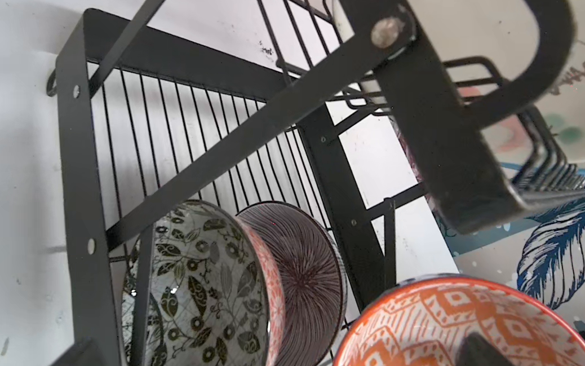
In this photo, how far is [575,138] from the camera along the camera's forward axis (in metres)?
0.15

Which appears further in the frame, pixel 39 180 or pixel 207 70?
pixel 207 70

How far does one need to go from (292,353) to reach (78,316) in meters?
0.13

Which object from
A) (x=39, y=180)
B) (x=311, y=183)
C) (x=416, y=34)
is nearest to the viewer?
(x=416, y=34)

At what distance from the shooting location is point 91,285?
20.5 cm

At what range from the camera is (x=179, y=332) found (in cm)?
26.5

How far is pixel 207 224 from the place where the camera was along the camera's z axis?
25.5 centimetres

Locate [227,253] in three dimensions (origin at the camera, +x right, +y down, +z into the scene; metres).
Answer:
(-0.045, 0.043, 0.265)

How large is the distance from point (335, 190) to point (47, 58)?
1.002 feet

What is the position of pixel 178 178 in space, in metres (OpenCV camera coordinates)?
(-0.050, -0.003, 0.166)

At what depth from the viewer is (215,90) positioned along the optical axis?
0.39m

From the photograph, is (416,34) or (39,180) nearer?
(416,34)

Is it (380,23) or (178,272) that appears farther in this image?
(178,272)

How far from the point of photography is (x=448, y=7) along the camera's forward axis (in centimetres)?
19.1

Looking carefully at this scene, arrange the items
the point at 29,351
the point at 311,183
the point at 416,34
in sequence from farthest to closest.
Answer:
the point at 311,183 → the point at 29,351 → the point at 416,34

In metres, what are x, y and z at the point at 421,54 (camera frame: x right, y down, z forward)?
(0.035, -0.033, 0.102)

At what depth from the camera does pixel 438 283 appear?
0.18 metres

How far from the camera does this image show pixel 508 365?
83 mm

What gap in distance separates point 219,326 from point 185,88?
0.22 metres

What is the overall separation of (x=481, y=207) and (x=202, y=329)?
0.22 m

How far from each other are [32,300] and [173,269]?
82 millimetres

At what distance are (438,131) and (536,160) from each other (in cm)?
2.9

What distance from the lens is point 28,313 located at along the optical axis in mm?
225
